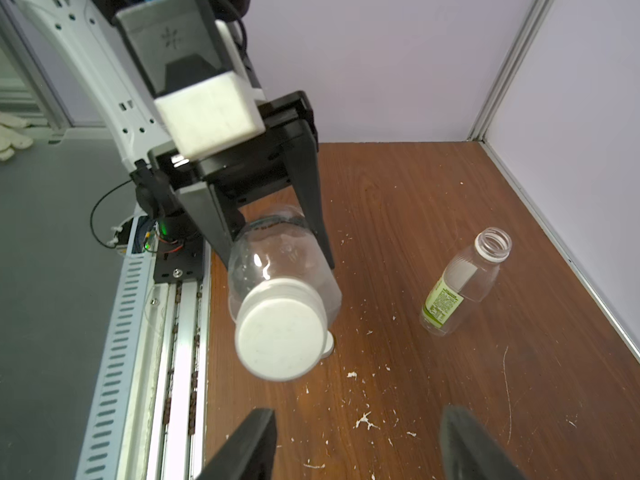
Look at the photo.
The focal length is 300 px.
Is the yellow-green label located at the right of the gripper, in this picture? Answer: yep
To get my fingers lined up with the bottle at <465, 283>, which way and how far do I move sideways? Answer: right: 15.3 cm
What forward advance puts the fingertips level with the bottle at <465, 283>? Answer: 27.8 cm
